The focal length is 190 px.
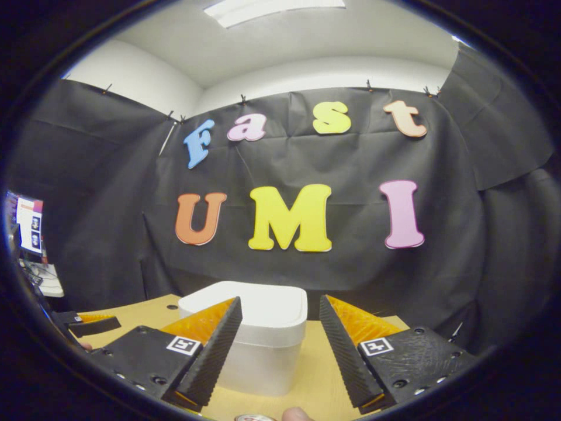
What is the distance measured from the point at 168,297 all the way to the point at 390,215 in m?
1.17

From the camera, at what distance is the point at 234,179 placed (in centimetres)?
89.1

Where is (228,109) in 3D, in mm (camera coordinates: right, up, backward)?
(-369, 810, -1087)

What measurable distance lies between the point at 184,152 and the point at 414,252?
1.41 metres

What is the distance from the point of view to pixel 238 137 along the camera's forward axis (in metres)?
0.96

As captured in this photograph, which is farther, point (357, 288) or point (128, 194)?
point (128, 194)

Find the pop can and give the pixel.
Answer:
(254, 418)

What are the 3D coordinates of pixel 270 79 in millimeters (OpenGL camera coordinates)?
(-93, 1307, -1246)

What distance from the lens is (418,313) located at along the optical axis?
511 millimetres

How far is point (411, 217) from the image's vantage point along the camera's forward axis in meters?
0.59

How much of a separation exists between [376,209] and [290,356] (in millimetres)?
636

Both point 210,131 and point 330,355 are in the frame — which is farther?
point 210,131

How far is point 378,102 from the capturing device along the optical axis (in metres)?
0.76

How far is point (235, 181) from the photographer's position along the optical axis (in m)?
0.89

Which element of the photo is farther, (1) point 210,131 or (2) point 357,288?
(1) point 210,131

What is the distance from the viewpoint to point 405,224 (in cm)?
59.1

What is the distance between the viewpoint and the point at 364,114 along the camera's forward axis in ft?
2.55

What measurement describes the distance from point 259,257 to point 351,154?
65.0 centimetres
